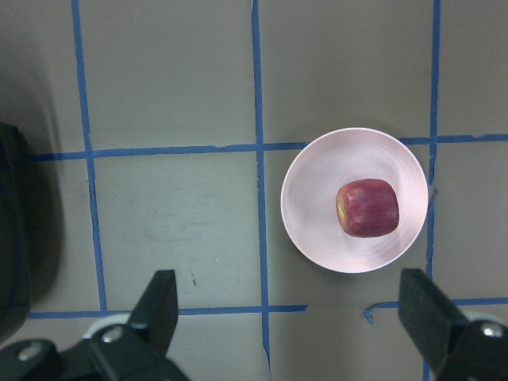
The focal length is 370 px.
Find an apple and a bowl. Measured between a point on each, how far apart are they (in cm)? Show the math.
Apple: at (366, 202), depth ≈ 44.2 cm
Bowl: at (343, 156), depth ≈ 50.6 cm
Difference in the image plane ≈ 6.2 cm
Depth difference = 50.6 − 44.2 = 6.4 cm
Total distance = √(difference in the image plane² + depth difference²) = √(6.2² + 6.4²) = 8.9 cm
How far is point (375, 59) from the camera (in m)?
0.495
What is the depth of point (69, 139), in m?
0.511
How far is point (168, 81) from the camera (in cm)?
50.0
